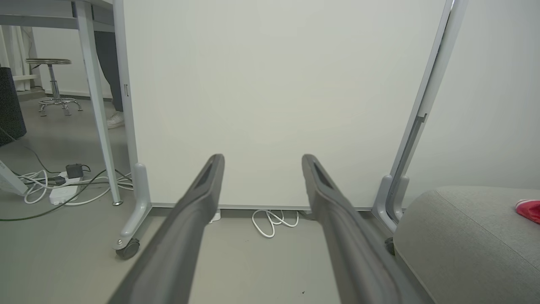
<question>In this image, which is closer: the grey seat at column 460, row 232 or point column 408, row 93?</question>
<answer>The grey seat at column 460, row 232</answer>
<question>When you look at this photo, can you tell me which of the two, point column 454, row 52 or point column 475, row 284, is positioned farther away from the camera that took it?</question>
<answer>Point column 454, row 52</answer>
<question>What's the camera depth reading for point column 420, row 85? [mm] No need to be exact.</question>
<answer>721 mm</answer>
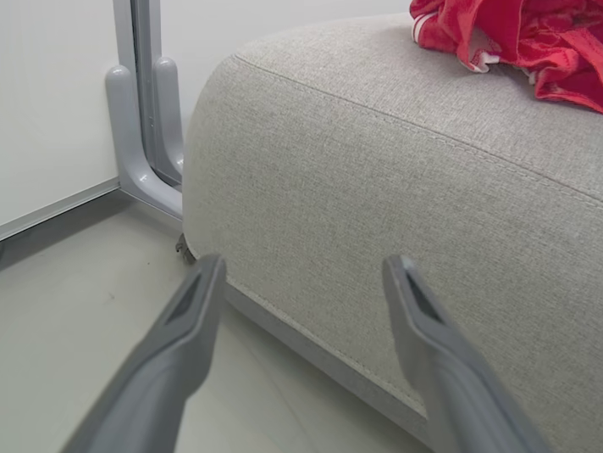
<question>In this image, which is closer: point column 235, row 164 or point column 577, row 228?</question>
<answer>Point column 577, row 228</answer>
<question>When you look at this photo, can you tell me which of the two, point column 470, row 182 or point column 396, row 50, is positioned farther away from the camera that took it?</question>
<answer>Point column 396, row 50</answer>
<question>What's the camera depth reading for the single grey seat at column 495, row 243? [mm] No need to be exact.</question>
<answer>257 mm</answer>
